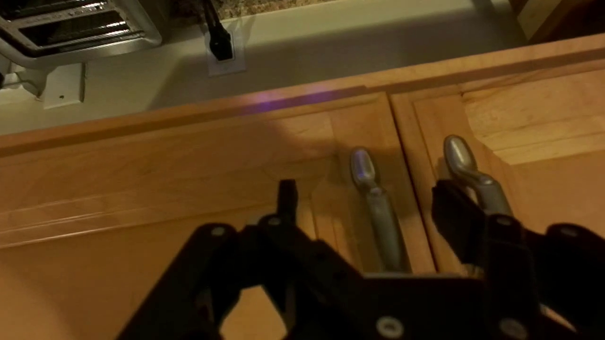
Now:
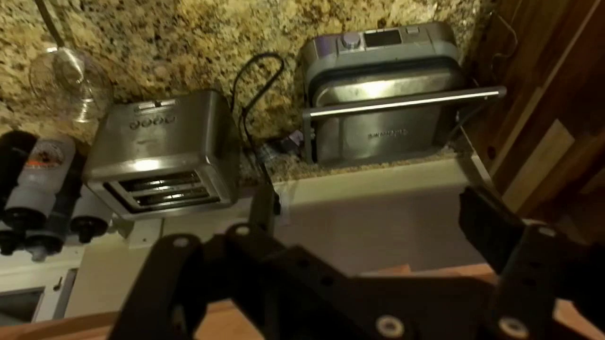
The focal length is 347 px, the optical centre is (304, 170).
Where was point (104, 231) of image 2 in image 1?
[3, 87]
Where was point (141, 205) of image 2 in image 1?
[38, 45]
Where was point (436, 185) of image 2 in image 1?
[430, 13]
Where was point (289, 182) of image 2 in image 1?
[243, 17]
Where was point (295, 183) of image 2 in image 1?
[251, 19]
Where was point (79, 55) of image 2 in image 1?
out of view
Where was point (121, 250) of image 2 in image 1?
[36, 112]
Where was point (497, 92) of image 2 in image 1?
out of view
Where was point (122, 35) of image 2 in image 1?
out of view
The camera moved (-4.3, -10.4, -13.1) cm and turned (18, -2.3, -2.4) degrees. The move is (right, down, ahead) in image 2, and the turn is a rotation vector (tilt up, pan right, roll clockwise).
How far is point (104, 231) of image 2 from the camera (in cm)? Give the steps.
Same point in image 1: (3, 87)
Lens distortion: small
With the camera's turn undone = (3, 87) rotated by (-18, 2.3, 2.4) degrees = (36, 187)
Parallax in x = 36 - 104 = -68 px
Pixels from centre = 36 - 304 = -268 px
Depth = (focal length · move right - pixels from centre · move ahead) / parallax = (347 · (-4.3) - (-268) · (-13.1)) / (-68) = (-1492.1 - 3510.8) / (-68) = -5002.9 / (-68) = 73.6 cm
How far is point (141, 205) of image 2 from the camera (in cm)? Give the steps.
Same point in image 1: (38, 45)
Lens distortion: small
With the camera's turn undone = (38, 45) rotated by (-18, 2.3, 2.4) degrees = (78, 151)
Parallax in x = 78 - 141 = -63 px
Pixels from centre = 78 - 304 = -226 px
Depth = (focal length · move right - pixels from centre · move ahead) / parallax = (347 · (-4.3) - (-226) · (-13.1)) / (-63) = (-1492.1 - 2960.6) / (-63) = -4452.7 / (-63) = 70.7 cm
